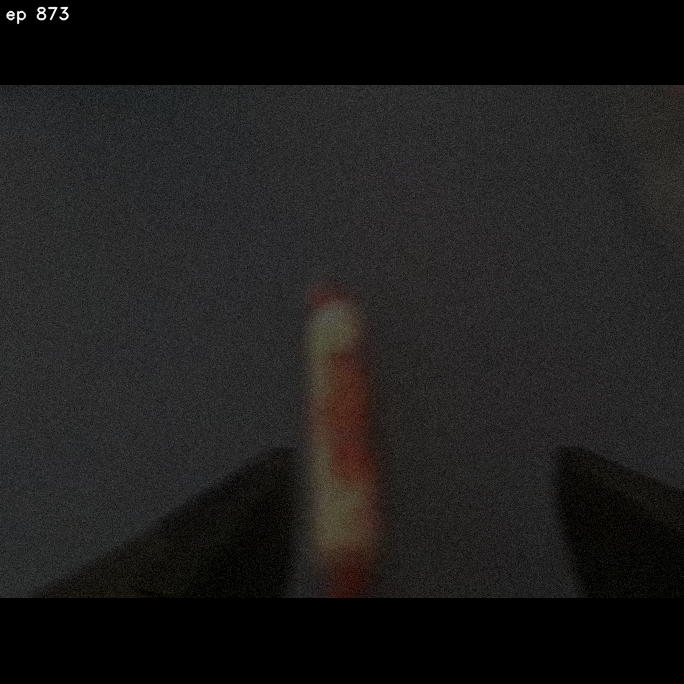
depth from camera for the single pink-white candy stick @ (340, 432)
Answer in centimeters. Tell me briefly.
11.9 cm from the camera.
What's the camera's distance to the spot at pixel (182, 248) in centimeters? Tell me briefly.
Roughly 17.4 cm from the viewpoint.
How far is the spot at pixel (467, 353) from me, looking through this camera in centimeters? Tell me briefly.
12.9 cm or so.
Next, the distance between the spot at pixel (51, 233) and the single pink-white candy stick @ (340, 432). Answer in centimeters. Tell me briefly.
Around 12.6 cm, point to point.
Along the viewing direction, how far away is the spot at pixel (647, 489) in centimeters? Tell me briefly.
About 8.2 cm.
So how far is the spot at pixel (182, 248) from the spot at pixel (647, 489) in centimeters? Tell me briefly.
About 13.4 cm apart.
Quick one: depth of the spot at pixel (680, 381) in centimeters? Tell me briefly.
11.3 cm from the camera.
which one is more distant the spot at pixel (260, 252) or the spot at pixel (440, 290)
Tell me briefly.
The spot at pixel (260, 252) is farther.
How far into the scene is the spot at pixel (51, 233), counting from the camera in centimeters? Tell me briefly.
Approximately 19.4 cm.
